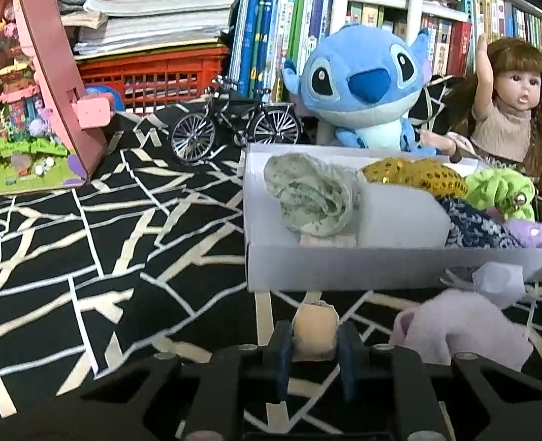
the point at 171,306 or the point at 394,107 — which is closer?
the point at 171,306

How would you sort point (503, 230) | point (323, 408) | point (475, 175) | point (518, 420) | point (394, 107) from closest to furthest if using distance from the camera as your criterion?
point (518, 420) < point (323, 408) < point (503, 230) < point (475, 175) < point (394, 107)

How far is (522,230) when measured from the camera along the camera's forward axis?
0.859ft

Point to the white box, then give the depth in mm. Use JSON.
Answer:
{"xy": [346, 269], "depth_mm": 229}

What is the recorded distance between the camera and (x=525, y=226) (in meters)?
0.263

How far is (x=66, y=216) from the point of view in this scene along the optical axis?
31.0cm

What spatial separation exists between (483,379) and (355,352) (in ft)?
0.129

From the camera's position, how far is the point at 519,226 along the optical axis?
265mm

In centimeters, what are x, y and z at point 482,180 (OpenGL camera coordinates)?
(21.1, 4.3, -33.7)

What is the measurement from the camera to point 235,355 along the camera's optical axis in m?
0.096

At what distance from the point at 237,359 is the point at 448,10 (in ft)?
1.903

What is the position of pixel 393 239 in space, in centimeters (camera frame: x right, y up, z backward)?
(7.9, -1.2, -23.6)

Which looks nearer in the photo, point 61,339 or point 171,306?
point 61,339

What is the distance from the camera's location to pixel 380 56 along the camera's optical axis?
370mm

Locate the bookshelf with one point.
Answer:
(371, 20)

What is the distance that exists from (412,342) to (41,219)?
317 mm

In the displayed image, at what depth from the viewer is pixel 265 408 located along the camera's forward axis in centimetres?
15.8

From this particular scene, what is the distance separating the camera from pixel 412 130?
0.441m

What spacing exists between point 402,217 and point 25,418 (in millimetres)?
231
